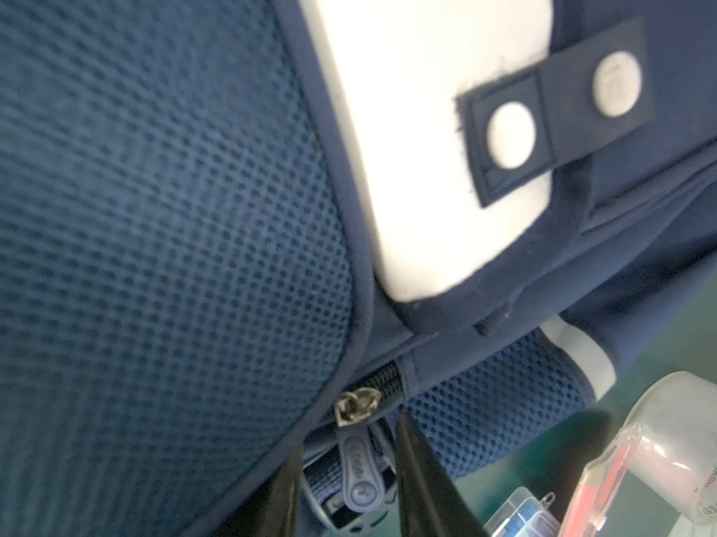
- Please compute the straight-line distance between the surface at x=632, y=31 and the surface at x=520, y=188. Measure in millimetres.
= 37
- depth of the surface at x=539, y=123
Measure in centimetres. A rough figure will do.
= 7
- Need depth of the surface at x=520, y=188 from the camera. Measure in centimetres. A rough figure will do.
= 7
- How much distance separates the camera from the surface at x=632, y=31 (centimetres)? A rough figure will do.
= 7
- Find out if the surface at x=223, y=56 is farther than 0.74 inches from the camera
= Yes.
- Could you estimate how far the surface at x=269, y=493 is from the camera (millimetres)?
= 67
